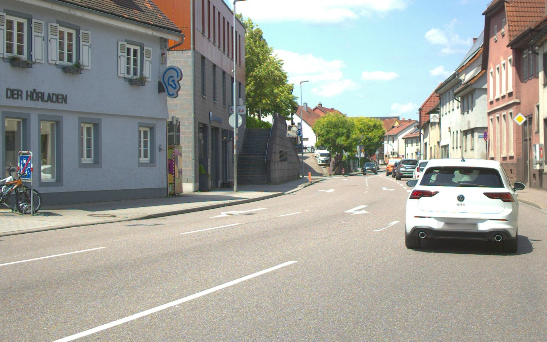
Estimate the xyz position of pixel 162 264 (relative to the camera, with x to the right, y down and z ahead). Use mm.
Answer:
(-1513, 1337, 13522)

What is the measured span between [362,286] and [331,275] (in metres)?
0.95

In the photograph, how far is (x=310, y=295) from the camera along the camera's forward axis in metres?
10.6

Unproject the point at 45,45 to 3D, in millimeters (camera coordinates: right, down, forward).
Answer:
(-6325, -3393, 27270)

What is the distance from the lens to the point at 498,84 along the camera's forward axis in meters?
55.8

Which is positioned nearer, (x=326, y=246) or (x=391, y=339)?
(x=391, y=339)

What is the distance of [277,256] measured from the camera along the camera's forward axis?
14534 mm

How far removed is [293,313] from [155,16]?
24.5 metres

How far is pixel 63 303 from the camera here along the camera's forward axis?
9.97m

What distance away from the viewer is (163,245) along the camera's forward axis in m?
16.5

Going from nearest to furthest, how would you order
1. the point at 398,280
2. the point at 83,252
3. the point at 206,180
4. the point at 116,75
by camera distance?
the point at 398,280 → the point at 83,252 → the point at 116,75 → the point at 206,180

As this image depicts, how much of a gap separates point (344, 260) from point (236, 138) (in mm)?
35040

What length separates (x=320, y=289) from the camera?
439 inches

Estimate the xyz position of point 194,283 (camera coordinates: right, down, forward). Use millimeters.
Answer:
(-911, 1359, 11547)

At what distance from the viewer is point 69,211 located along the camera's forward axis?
2613 cm

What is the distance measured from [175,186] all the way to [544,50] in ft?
59.9

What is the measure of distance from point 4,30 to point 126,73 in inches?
239

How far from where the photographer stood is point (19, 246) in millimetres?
17341

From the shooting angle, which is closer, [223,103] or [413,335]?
[413,335]

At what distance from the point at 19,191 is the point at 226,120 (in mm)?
24058

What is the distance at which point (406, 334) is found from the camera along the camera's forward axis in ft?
27.6

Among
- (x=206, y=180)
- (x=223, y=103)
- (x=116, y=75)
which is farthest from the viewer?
(x=223, y=103)

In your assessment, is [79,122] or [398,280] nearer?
[398,280]
